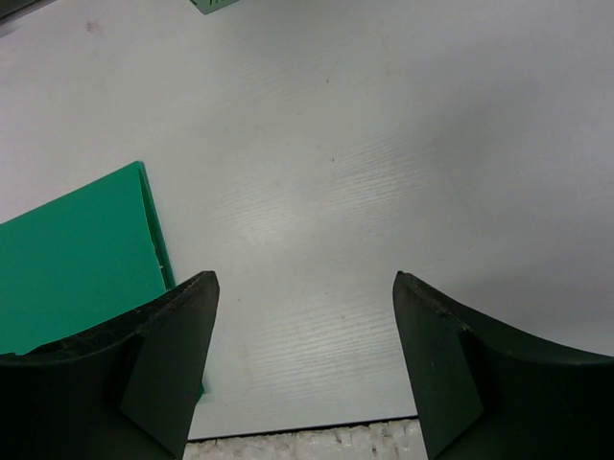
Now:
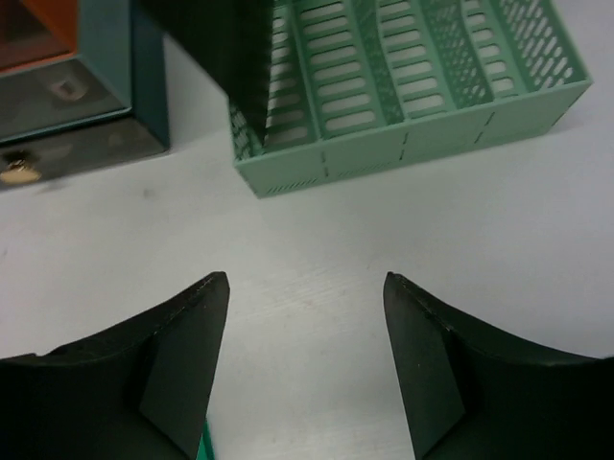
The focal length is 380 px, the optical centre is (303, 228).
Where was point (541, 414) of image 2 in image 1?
on the gripper
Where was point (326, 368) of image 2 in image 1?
[279, 198]
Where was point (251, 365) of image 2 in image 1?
[204, 200]
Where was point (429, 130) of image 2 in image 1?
out of view
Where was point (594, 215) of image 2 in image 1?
out of view
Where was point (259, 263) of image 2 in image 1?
[207, 89]
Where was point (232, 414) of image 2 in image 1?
[189, 249]
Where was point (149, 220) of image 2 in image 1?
[95, 57]
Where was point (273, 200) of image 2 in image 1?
[219, 13]
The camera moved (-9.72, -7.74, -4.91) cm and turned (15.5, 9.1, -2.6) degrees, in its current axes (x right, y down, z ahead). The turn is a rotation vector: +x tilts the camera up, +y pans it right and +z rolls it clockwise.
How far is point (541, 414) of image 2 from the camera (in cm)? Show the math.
Match in image 1: it moves with the camera, so can't triangulate
Depth ≈ 5.2 cm
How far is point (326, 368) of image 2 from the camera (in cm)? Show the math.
Match in image 1: (279, 198)
Lens distortion: small
With the camera's turn undone = (279, 198) rotated by (-15.5, -9.1, 2.6) degrees = (215, 300)
Shift in x = 215 − 326 = -111 px
Pixels from centre = 215 − 303 = -88 px
Depth = (focal length × move right − pixels from centre × move ahead) ÷ shift = (380 × (-9.72) − (-88) × (-4.91)) ÷ (-111) = (-3693.6 − 432.08) ÷ (-111) = -4125.68 ÷ (-111) = 37.2 cm
